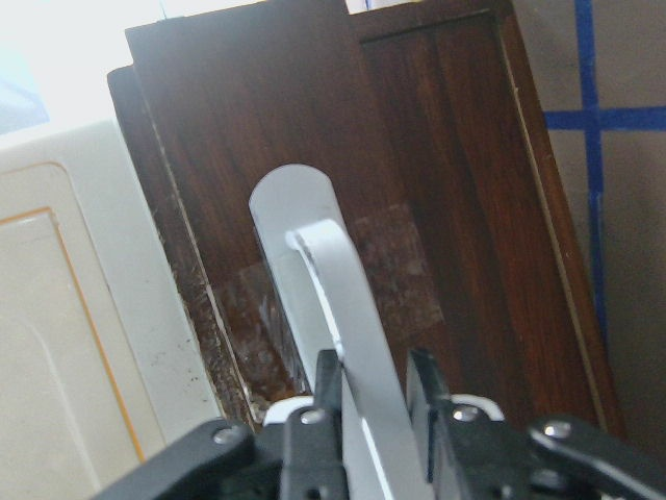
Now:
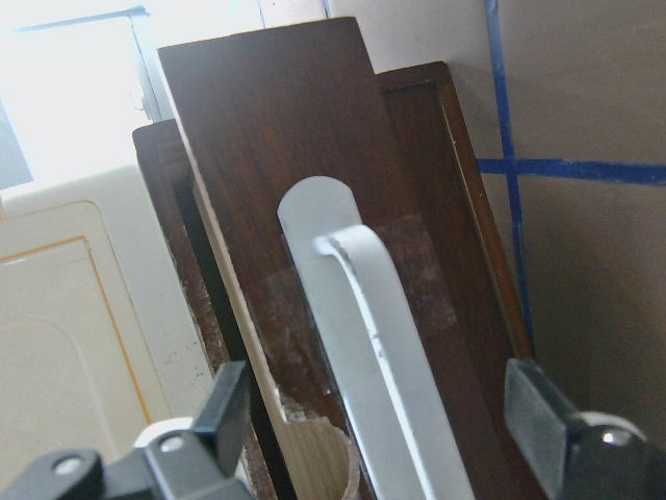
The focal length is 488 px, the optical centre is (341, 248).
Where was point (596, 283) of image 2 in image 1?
out of view
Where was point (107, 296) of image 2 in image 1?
[79, 282]
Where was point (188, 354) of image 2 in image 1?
[181, 354]
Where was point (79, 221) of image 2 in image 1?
[42, 188]
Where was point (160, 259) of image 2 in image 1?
[145, 237]
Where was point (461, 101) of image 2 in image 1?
[526, 37]
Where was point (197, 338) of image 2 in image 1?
[190, 334]
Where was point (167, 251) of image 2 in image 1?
[152, 226]
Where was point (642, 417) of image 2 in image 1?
out of view
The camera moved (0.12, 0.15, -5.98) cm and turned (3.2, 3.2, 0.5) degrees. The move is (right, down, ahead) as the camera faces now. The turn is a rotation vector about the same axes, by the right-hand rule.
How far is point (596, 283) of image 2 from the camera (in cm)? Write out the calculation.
In image 1: out of view, so can't triangulate
Depth ≈ 26.7 cm
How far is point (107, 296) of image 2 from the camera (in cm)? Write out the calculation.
In image 1: (79, 282)
Lens distortion: small
Without the rotation = (79, 282) rotated by (-3.2, -3.2, -0.5) degrees = (42, 314)
Disparity in x = 42 − 107 = -65 px
Pixels from centre = 42 − 341 = -299 px
Depth = (focal length × move right − pixels from centre × move ahead) / disparity = (488 × 0.12 − (-299) × (-5.98)) / (-65) = (58.56 − 1788.02) / (-65) = -1729.46 / (-65) = 26.6 cm
